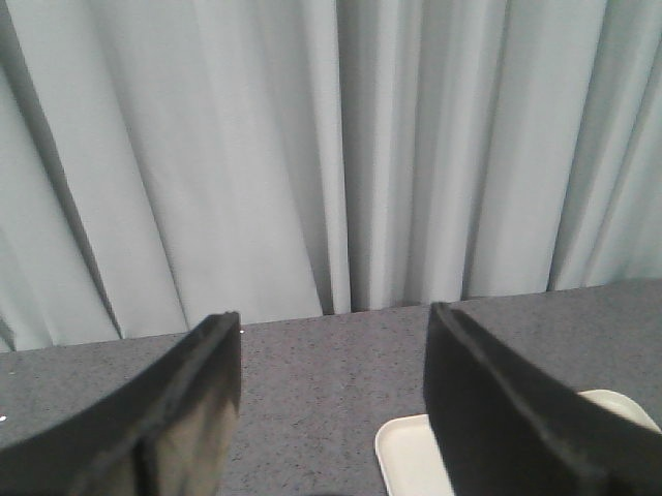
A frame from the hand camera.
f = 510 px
> Where along the depth axis is the point at <8, 97>, counting from the camera? [centimeters] Just the number.
53.2
> Does the gap between the lens and the point at <351, 165> exceed 30 cm? Reply YES or NO.
YES.
> In this image, is the point at <167, 453> over 10 cm away from the camera? Reply YES or NO.
NO.
> Please give distance of the point at <283, 148> from the point at <110, 84>. [centimeters] Just the number.
20.1
> Straight-line distance, the point at <351, 165> to the point at <8, 97>? [centimeters] Just the number.
39.4
> At what distance from the camera does the point at <298, 74> appear? [centimeters] Just the number.
59.0
> Between the point at <298, 74> and the point at <167, 453>, what's the distance? [centimeters] Just the number.
55.5
